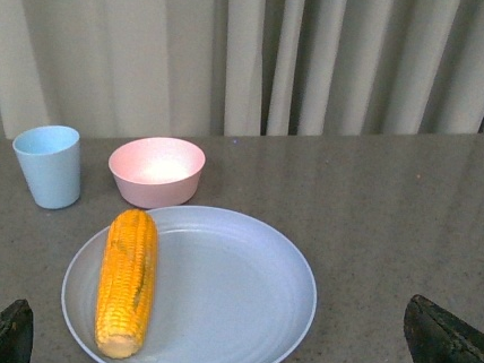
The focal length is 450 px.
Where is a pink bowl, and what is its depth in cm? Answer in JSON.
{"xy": [155, 170], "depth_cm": 60.2}
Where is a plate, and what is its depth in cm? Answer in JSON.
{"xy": [233, 308], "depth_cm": 40.3}
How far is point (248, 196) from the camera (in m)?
0.567
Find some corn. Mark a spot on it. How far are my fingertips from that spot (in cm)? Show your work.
Where the fingertips would meet: pixel (215, 310), depth ≈ 10.0 cm
Corn: pixel (126, 291), depth ≈ 36.6 cm
Forward = object depth - fingertip depth = 36.6 - 10.0 = 26.6 cm
Right of the fingertips ≈ -5.2 cm
Down from the fingertips ≈ 4.4 cm
Straight-line distance = √(forward² + right² + down²) = √(26.6² + (-5.2)² + 4.4²) = 27.5 cm
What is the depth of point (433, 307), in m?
0.092
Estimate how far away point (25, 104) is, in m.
0.677
